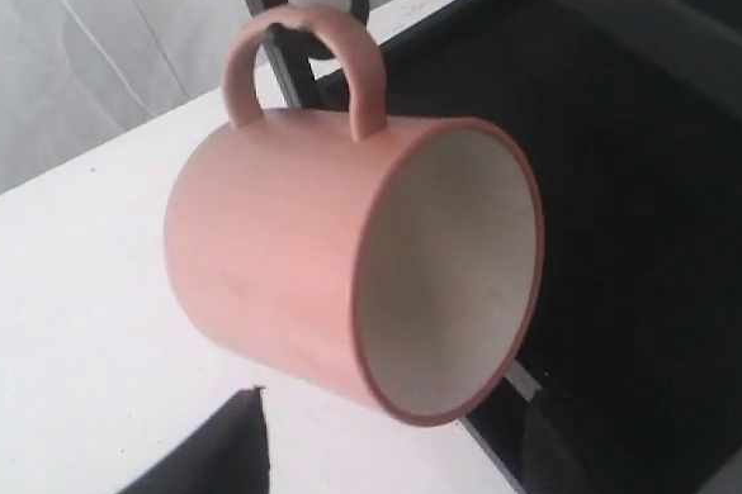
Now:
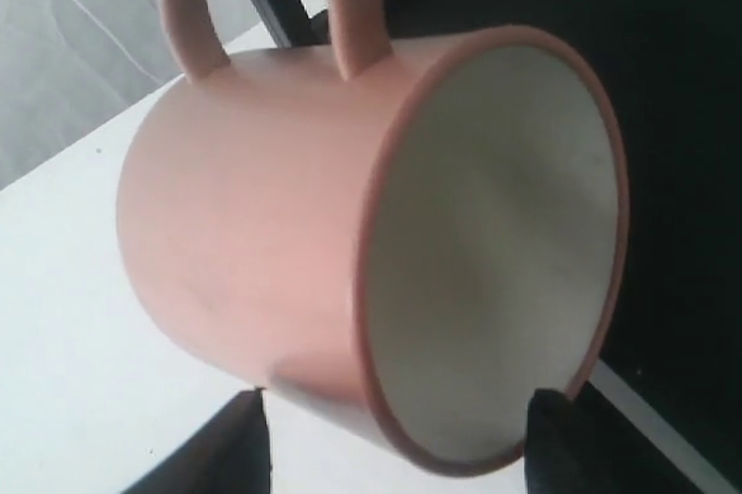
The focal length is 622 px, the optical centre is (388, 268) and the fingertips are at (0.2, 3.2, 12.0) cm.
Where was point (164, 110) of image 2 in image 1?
[212, 147]
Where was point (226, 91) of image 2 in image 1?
[261, 139]
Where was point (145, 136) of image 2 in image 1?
[196, 164]
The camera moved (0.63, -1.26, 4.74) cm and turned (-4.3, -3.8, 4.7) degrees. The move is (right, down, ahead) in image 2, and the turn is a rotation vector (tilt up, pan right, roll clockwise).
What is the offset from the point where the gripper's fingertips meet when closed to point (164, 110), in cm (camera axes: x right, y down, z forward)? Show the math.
Same point in image 1: (212, 147)
Lens distortion: small
Corrected for the turn = (212, 147) rotated by (4.3, 3.8, -4.7) degrees = (242, 114)
Parallax in x = 242 - 164 = 78 px
Pixels from centre = 242 - 388 = -146 px
Depth = (focal length * move right - pixels from centre * move ahead) / parallax = (622 * 0.63 - (-146) * 4.74) / 78 = (391.86 - (-692.04)) / 78 = 1083.9 / 78 = 13.9 cm
Right of the camera = (x - centre x) * depth / focal length = (164 - 388) * 13.9 / 622 = -5.0 cm
Down from the camera = (y - centre y) * depth / focal length = (110 - 268) * 13.9 / 622 = -3.5 cm
Offset = (right, down, depth) - fingertips = (-5.0, -3.5, 13.9) - (0.2, 3.2, 12.0) = (-5.2, -6.7, 1.9) cm
Between the fingers? no
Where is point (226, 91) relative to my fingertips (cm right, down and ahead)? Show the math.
Same point in image 1: (261, 139)
Lens distortion: small
Corrected for the turn = (261, 139) rotated by (4.3, 3.8, -4.7) degrees = (289, 101)
Parallax in x = 289 - 226 = 63 px
Pixels from centre = 289 - 388 = -99 px
Depth = (focal length * move right - pixels from centre * move ahead) / parallax = (622 * 0.63 - (-99) * 4.74) / 63 = (391.86 - (-469.26)) / 63 = 861.12 / 63 = 13.7 cm
Right of the camera = (x - centre x) * depth / focal length = (226 - 388) * 13.7 / 622 = -3.6 cm
Down from the camera = (y - centre y) * depth / focal length = (91 - 268) * 13.7 / 622 = -3.9 cm
Offset = (right, down, depth) - fingertips = (-3.6, -3.9, 13.7) - (0.2, 3.2, 12.0) = (-3.8, -7.1, 1.7) cm
Between the fingers? no
